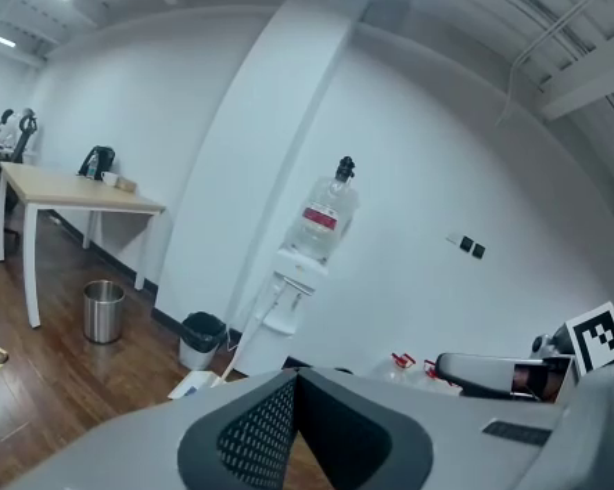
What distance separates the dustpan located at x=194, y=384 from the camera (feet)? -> 3.1 feet.
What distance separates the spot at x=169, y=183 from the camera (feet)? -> 4.8 feet.
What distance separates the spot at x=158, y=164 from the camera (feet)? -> 4.8 feet.
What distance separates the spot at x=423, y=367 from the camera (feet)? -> 4.2 feet.
